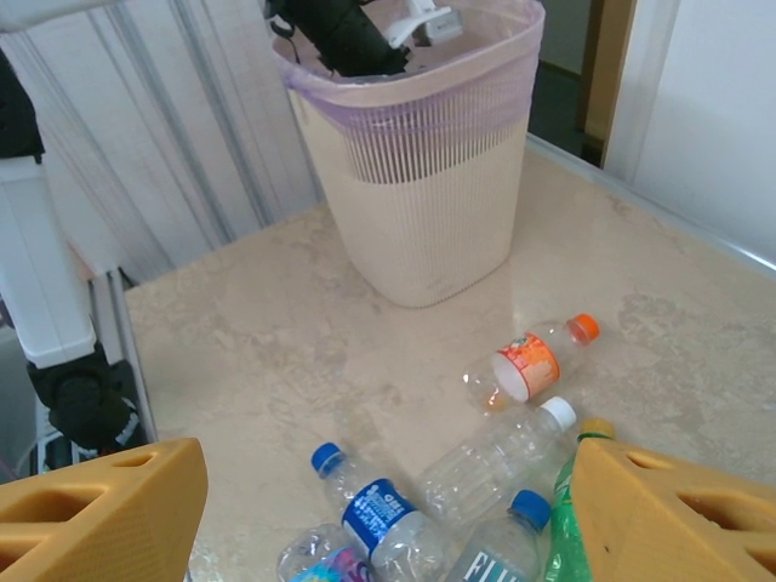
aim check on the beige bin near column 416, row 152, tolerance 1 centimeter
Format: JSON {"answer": false}
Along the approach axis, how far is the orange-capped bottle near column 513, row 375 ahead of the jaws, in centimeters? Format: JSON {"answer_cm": 31.5}
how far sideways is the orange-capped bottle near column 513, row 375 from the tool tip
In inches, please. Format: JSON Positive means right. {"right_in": 4.8}
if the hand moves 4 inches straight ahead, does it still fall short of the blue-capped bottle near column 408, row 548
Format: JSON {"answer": true}
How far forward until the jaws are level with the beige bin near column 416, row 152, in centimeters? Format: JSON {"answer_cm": 38.8}
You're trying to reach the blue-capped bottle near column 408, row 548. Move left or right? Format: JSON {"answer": "right"}
